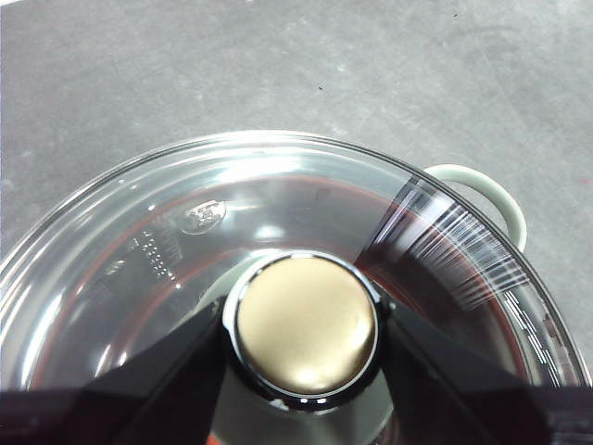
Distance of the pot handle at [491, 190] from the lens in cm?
24.5 centimeters
